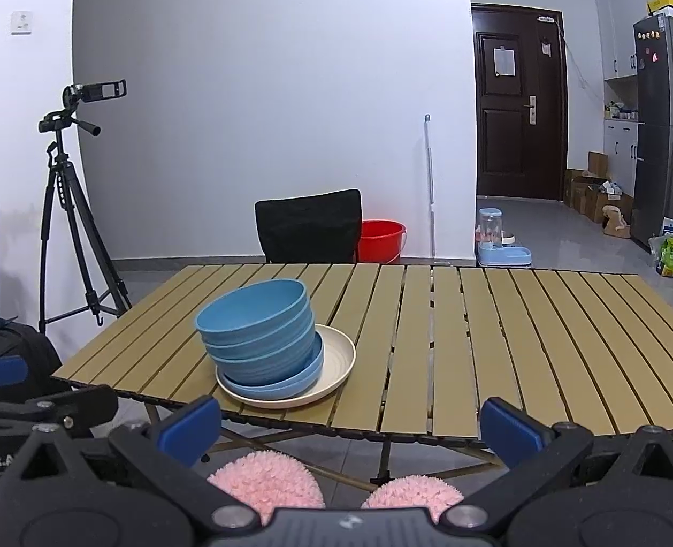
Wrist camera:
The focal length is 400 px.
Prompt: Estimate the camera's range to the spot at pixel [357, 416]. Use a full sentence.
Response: The estimated depth of the spot at pixel [357, 416] from the camera is 0.5 m.

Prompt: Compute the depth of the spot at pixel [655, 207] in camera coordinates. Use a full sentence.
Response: From the viewpoint of this photo, the spot at pixel [655, 207] is 2.1 m away.

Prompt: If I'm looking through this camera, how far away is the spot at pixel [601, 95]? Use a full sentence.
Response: In camera coordinates, the spot at pixel [601, 95] has a depth of 3.2 m.

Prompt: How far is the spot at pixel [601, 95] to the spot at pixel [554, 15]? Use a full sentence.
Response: Measured in 3D, the distance from the spot at pixel [601, 95] to the spot at pixel [554, 15] is 1.0 m.

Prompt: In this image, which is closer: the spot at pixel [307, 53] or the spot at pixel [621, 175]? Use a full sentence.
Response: Measured from the camera, the closer of the spot at pixel [307, 53] and the spot at pixel [621, 175] is the spot at pixel [307, 53].

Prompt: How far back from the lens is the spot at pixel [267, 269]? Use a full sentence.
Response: From the lens, the spot at pixel [267, 269] is about 1.0 m away.

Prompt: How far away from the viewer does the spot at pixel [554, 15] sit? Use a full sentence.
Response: The image puts the spot at pixel [554, 15] at a depth of 3.0 m.

